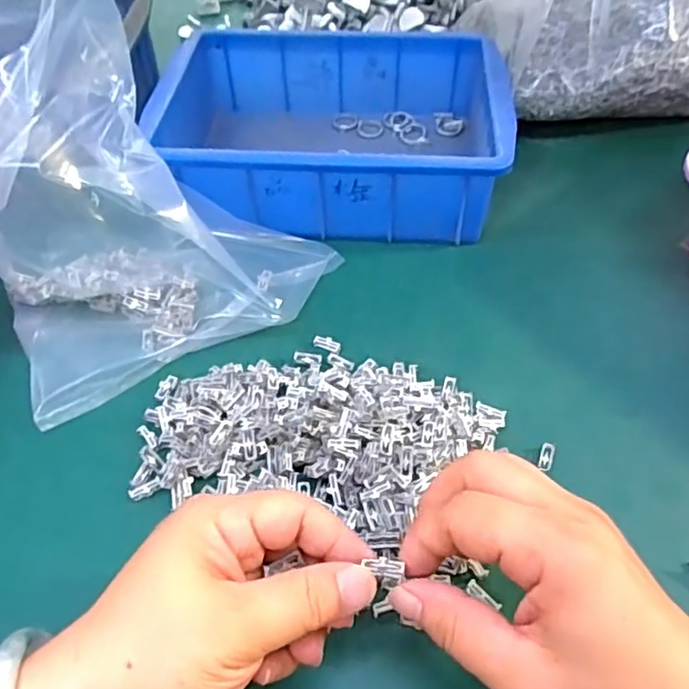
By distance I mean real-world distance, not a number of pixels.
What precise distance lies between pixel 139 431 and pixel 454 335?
0.627 feet

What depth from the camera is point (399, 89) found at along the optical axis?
506mm

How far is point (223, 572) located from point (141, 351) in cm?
19.2

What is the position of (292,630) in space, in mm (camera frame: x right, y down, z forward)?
(-18, 97, 206)

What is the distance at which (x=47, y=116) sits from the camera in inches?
10.90

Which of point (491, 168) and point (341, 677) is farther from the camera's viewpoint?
point (491, 168)

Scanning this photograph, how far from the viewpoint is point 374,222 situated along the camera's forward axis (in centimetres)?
42.0

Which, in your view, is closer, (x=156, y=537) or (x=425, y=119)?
(x=156, y=537)

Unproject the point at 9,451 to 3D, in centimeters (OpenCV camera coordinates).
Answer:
(-18.1, 5.8, 32.8)

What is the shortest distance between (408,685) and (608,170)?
1.304 feet

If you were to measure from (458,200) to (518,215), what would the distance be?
0.067m

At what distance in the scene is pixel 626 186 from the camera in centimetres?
45.9

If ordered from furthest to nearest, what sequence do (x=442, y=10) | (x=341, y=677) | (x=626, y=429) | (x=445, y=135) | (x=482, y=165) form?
1. (x=442, y=10)
2. (x=445, y=135)
3. (x=482, y=165)
4. (x=626, y=429)
5. (x=341, y=677)

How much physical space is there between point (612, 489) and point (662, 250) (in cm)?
18.7

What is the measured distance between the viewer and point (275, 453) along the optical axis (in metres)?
0.316

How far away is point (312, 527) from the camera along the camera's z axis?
23.0 cm

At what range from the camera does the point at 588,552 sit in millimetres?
192

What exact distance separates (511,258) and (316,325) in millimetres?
142

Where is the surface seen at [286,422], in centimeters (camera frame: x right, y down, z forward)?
(-3.0, 4.1, 31.5)

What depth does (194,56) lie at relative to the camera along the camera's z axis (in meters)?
0.465

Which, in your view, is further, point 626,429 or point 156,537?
point 626,429

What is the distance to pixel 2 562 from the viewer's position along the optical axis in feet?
0.957

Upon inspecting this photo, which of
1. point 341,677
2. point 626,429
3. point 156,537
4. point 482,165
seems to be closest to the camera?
point 156,537
